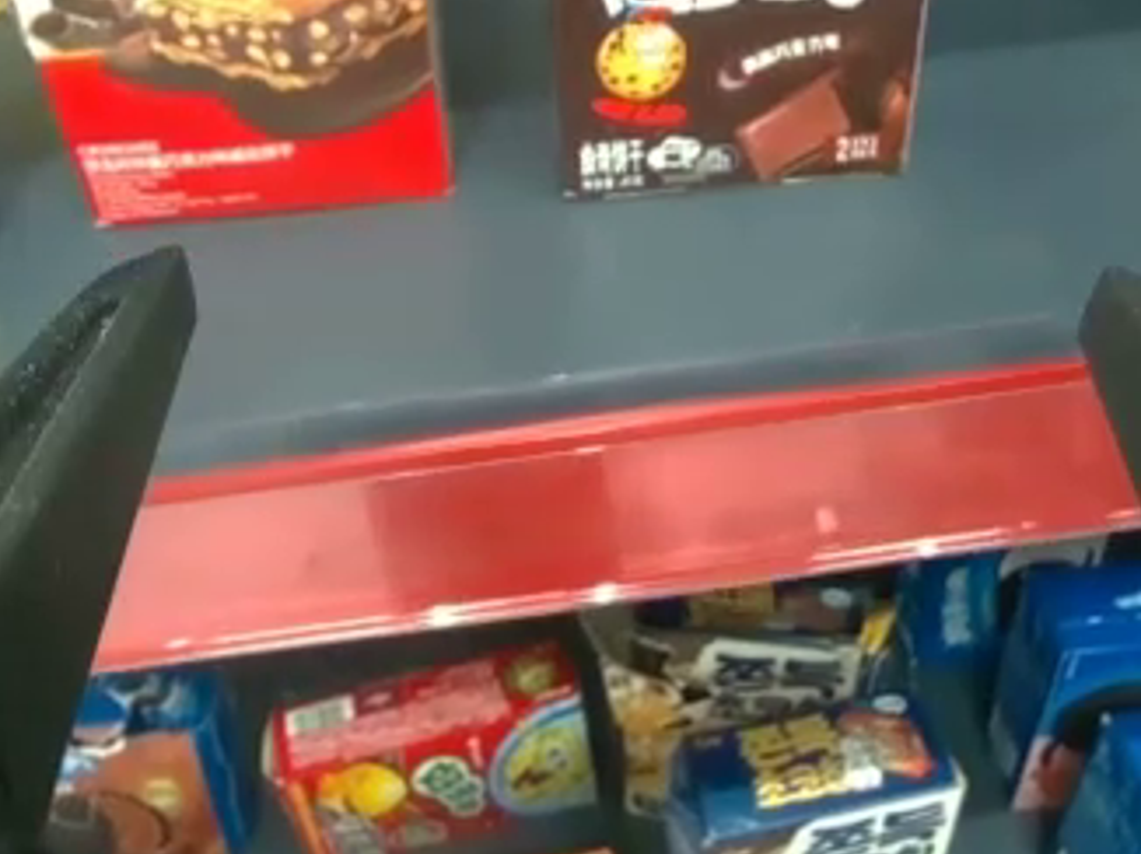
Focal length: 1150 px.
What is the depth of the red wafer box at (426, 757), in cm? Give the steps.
Physical size ~ 15.4 cm
Edge pixels: (280, 797), (581, 716)
Apparent size = sqrt((581 - 280)**2 + (797 - 716)**2) = 312 px
Depth = focal length * physical size / apparent size = 1150 * 15.4 / 312 = 56.8 cm
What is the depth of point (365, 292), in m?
0.280
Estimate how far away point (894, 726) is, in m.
0.481
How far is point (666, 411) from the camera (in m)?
0.245
